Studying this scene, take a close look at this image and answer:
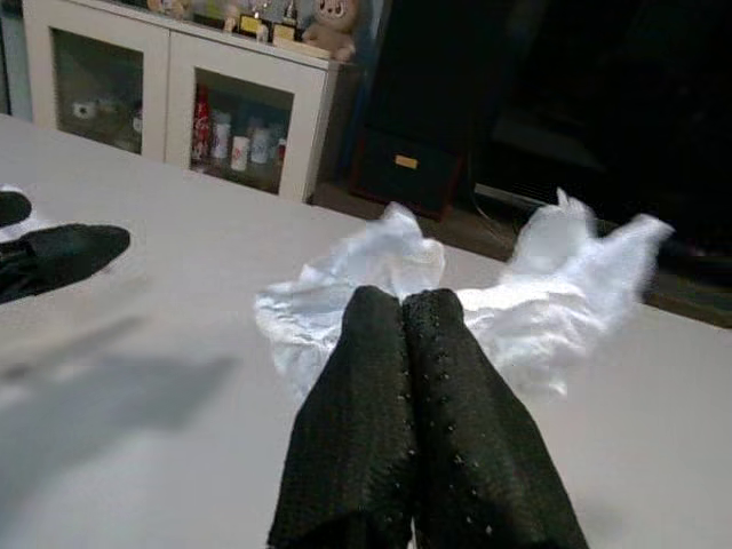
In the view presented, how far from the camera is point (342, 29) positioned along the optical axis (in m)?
1.200

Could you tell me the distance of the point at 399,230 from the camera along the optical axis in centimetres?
13.5

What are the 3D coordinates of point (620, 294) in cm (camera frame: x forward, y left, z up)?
(12.9, -7.2, -0.7)

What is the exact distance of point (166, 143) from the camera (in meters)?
1.124

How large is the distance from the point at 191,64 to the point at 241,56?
0.409ft

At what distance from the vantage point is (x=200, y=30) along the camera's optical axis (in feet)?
3.325

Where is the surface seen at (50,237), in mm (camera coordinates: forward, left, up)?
(234, 159, 17)

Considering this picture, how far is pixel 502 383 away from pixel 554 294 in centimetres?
6.7

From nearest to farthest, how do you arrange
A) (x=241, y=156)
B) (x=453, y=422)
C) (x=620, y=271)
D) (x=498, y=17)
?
1. (x=453, y=422)
2. (x=620, y=271)
3. (x=498, y=17)
4. (x=241, y=156)

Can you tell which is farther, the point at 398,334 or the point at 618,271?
the point at 618,271

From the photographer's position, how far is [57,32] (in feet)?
3.550

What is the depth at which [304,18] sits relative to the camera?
1229mm

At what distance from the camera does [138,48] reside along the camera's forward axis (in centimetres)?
104.9

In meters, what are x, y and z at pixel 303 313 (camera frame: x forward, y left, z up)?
(0.135, 0.018, -0.012)

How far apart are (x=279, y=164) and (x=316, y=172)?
0.109 m

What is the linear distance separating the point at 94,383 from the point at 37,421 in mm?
37

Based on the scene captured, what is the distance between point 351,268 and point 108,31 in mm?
1211

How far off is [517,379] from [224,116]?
1173 mm

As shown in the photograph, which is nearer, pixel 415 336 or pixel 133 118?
pixel 415 336

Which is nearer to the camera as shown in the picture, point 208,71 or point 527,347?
point 527,347

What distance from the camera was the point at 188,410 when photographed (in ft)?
0.948

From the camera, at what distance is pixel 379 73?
0.998 m

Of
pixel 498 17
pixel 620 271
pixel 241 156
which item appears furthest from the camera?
pixel 241 156
